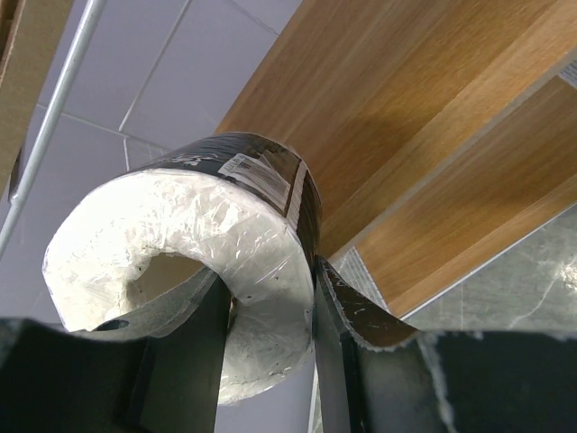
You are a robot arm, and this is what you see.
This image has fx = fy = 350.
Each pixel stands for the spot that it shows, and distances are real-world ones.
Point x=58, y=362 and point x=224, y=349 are 3.3 inches apart.
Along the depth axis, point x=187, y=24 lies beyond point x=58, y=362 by 14.2 inches.
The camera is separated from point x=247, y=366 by 5.3 inches.
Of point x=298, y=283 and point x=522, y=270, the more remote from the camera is point x=522, y=270.
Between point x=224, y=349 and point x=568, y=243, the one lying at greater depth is point x=568, y=243.
